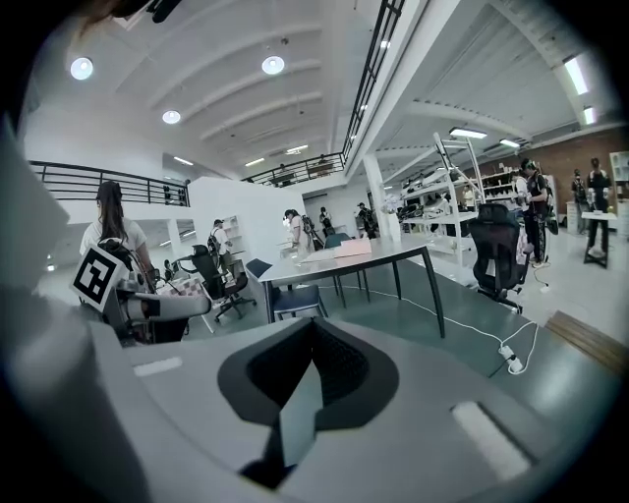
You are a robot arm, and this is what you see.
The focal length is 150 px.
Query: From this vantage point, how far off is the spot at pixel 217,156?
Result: 6.376 metres
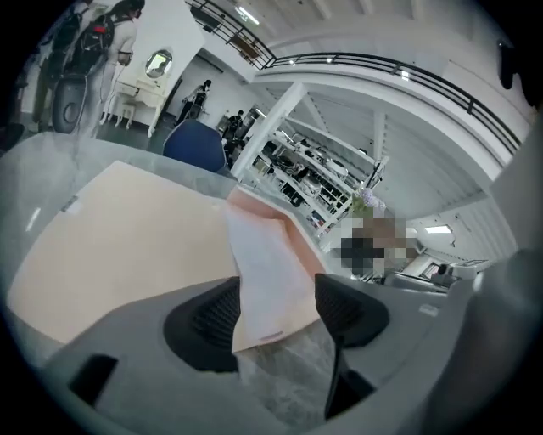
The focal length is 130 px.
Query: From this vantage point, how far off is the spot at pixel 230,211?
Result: 0.316 metres
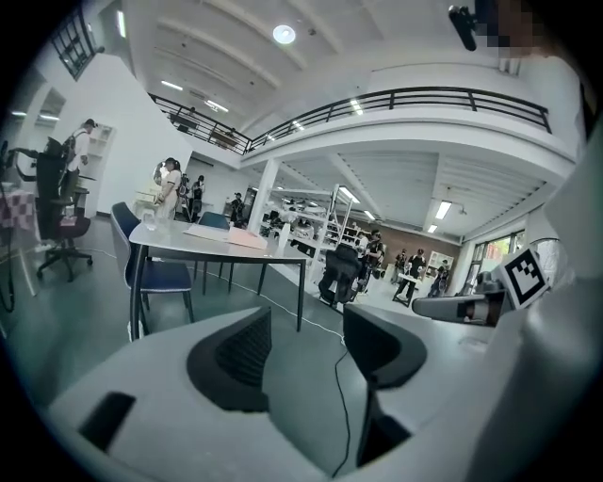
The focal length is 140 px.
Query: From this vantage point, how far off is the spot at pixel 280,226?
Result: 3.059 metres
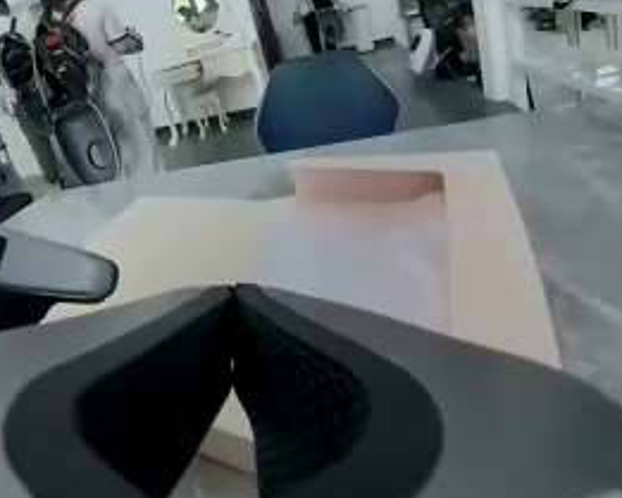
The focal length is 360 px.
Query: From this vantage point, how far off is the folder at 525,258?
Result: 0.245 metres
